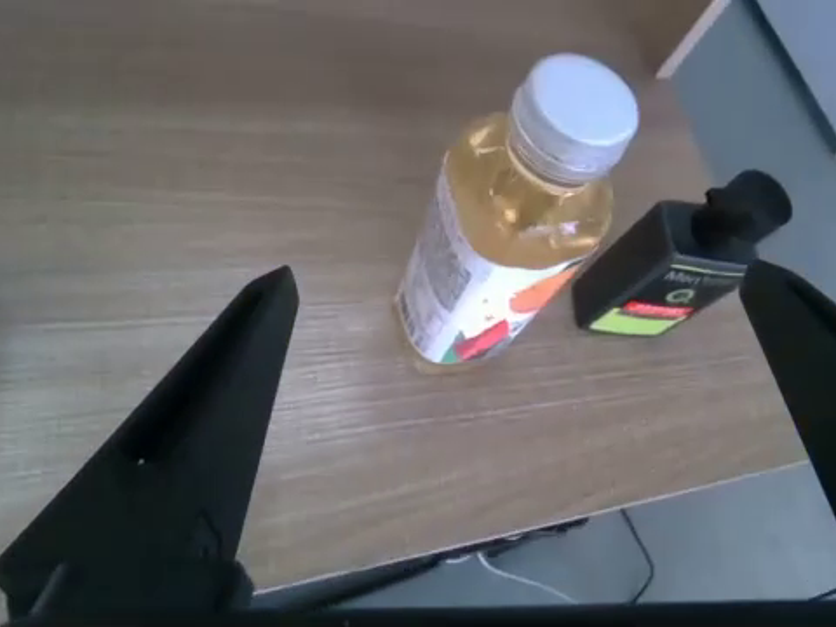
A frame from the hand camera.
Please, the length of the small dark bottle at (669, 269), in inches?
5.7
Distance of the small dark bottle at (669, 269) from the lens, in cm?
29.8
